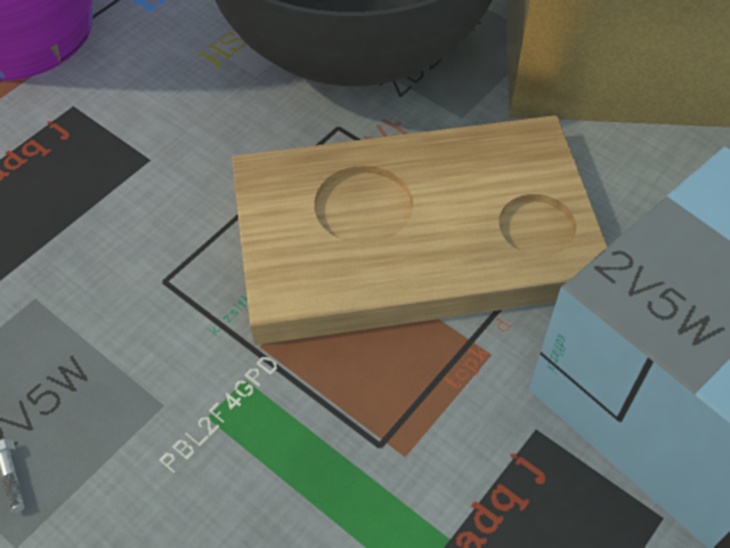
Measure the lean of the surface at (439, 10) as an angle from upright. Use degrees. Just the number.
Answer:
1
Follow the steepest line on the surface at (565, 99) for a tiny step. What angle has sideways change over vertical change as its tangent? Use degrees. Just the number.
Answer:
0
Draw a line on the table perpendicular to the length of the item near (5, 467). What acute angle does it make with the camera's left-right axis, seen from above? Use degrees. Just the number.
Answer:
25
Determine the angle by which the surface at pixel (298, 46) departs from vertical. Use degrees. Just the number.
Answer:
7
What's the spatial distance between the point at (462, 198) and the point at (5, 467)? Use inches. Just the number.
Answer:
6
